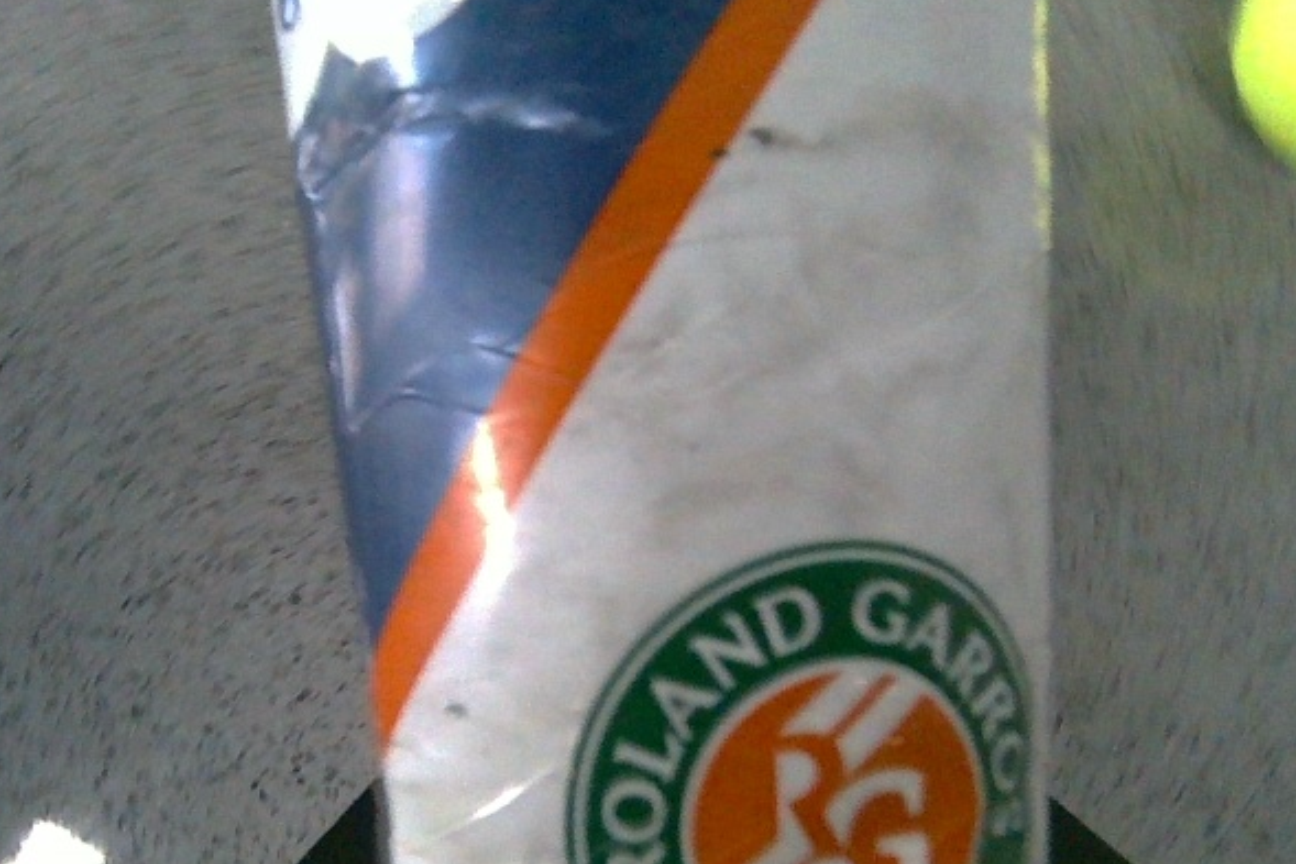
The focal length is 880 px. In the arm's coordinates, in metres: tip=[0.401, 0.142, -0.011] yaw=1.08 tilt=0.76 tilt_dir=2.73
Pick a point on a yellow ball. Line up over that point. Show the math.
Yellow ball: pixel (1268, 40)
Where the gripper would land: (670, 703)
Error right in the image ≈ 0.131 m
Error up in the image ≈ 0.143 m
Image right, in the arm's axes = (cos(yaw), sin(yaw)) = (cos(1.08), sin(1.08)) = (0.471, 0.882)
Image up, in the arm's axes = (-sin(yaw), cos(yaw)) = (-0.882, 0.471)
Move = error right × image right + error up × image up = 0.131 × (0.471, 0.882) + 0.143 × (-0.882, 0.471) = (-0.064, 0.183) m
New position = tip + move = (0.401, 0.142) + (-0.064, 0.183) = (0.337, 0.325) m
Length of the move = √((-0.064)² + 0.183²) = 0.194 m
Already lined up (within 0.02 m)? 0.194 ≥ 0.02, so no
